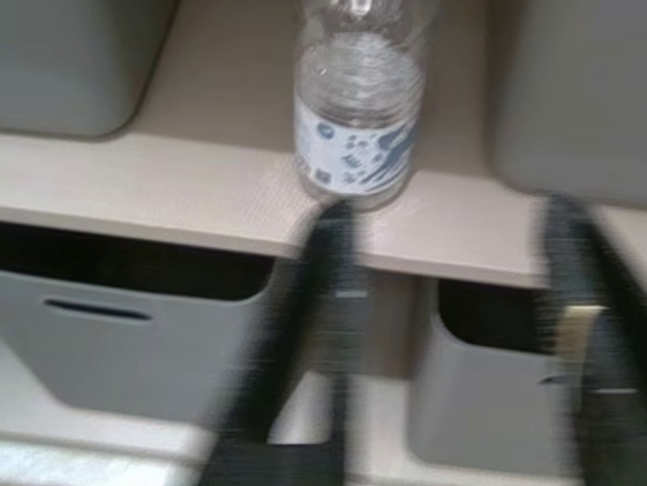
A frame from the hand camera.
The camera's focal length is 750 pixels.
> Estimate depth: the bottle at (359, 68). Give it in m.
approx. 0.34 meters
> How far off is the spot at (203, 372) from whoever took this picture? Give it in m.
approx. 0.63 meters
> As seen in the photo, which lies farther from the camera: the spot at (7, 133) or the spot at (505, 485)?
the spot at (505, 485)
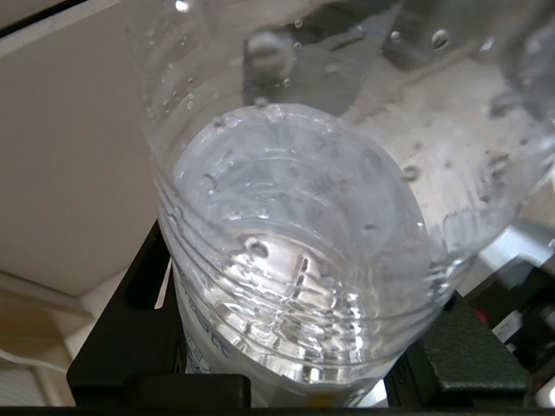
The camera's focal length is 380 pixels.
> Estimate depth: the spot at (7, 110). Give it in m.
approx. 0.28 meters
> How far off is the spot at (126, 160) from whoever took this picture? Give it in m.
approx. 0.43 meters
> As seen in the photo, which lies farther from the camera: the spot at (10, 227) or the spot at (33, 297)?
the spot at (33, 297)
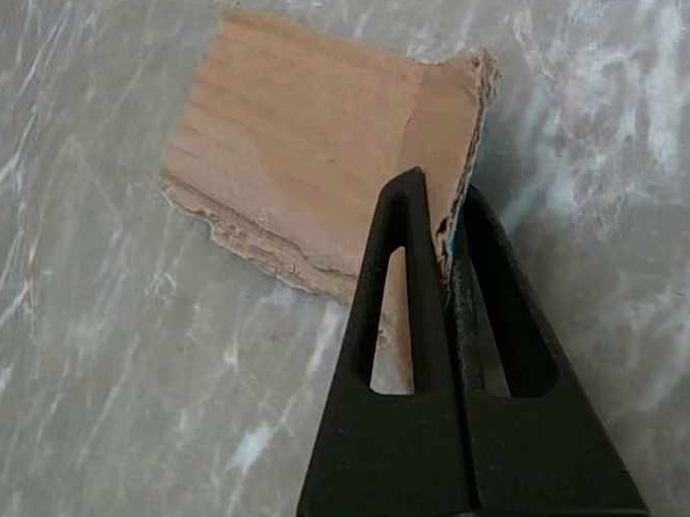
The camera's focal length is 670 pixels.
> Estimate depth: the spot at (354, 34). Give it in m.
approx. 0.16 meters
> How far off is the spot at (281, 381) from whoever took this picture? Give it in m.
approx. 0.15 meters
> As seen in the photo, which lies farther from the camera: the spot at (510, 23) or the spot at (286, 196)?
the spot at (286, 196)
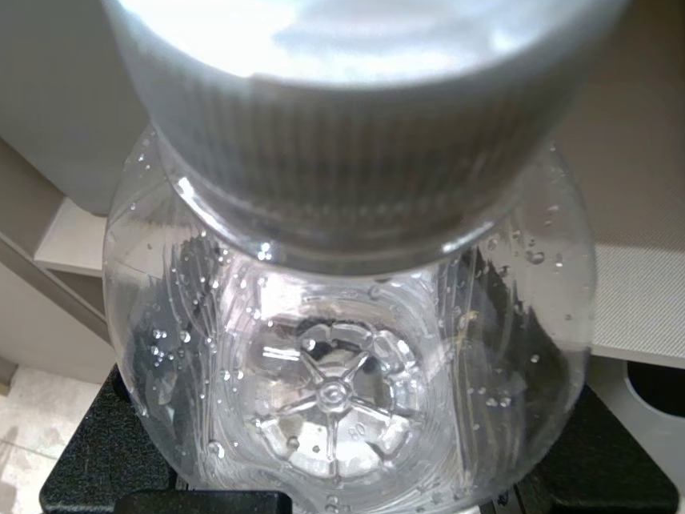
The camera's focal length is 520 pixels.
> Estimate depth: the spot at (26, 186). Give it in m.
approx. 0.38 meters
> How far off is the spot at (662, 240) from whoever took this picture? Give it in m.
approx. 0.32 meters
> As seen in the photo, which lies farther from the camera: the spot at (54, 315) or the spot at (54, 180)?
the spot at (54, 315)
